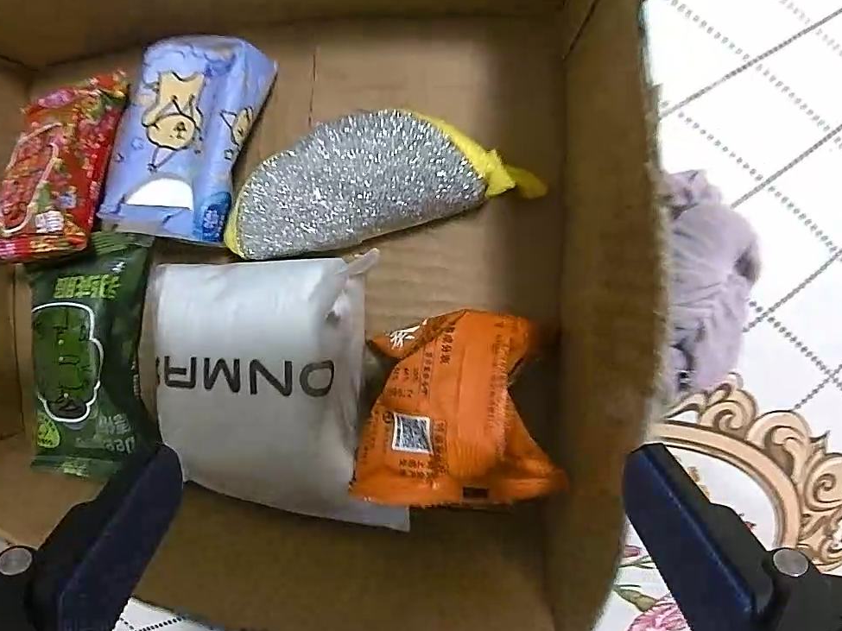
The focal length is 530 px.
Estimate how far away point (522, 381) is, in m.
0.230
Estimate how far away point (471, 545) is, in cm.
20.8
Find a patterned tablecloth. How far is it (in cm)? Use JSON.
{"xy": [837, 141], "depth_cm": 21.8}
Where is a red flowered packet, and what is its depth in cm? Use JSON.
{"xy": [55, 175], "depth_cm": 21.3}
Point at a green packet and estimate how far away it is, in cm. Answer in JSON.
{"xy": [85, 356], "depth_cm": 21.7}
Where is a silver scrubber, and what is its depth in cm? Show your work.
Pixel: (362, 192)
Edge pixels: (356, 113), (390, 234)
Size in the image = sqrt((390 - 356)**2 + (234 - 113)**2) = 126 px
Physical size ~ 5.2 cm
Distance = focal length * physical size / size in the image = 530 * 5.2 / 126 = 21.9 cm
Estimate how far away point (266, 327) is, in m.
0.195
